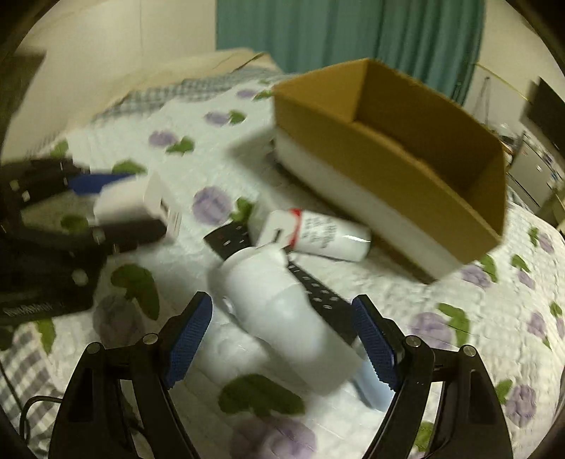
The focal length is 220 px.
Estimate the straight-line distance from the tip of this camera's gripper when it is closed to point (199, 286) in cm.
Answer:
6.3

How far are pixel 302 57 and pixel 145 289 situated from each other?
57.35 inches

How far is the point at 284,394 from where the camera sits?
10.5 cm

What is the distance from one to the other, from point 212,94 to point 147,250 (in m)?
0.344

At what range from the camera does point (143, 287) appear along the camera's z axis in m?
0.126

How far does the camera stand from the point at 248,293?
0.111 m

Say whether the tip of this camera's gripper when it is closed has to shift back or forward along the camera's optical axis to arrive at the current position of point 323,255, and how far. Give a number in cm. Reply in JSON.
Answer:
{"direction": "forward", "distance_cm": 6.0}

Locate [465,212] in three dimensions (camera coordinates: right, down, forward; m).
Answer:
(0.115, -0.016, 0.101)

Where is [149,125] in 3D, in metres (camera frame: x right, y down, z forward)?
(-0.191, -0.161, 0.241)

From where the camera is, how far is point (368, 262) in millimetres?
193

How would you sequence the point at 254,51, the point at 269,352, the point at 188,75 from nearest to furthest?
the point at 269,352, the point at 188,75, the point at 254,51

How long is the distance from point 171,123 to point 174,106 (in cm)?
5.0

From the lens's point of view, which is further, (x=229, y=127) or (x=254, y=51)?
(x=254, y=51)

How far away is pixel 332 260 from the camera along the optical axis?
19.2 cm

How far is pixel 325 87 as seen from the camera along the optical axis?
19.5 centimetres

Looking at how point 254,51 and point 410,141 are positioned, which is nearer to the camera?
point 410,141

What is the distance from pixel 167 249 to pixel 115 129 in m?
0.219

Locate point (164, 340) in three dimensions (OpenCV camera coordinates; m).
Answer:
(-0.046, 0.040, 0.069)

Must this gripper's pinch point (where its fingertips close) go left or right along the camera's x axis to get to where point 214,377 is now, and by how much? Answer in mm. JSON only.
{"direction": "left", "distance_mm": 41}

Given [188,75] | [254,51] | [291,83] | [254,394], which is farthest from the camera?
[254,51]

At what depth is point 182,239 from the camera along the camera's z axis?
0.173m

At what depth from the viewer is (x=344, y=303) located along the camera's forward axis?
148mm

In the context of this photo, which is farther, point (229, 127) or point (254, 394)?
point (229, 127)

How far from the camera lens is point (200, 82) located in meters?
0.379

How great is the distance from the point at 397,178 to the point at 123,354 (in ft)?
0.583

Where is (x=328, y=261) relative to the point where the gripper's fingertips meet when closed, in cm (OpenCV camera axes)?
(4.0, -1.5, 6.2)

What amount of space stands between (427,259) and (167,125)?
0.355 metres
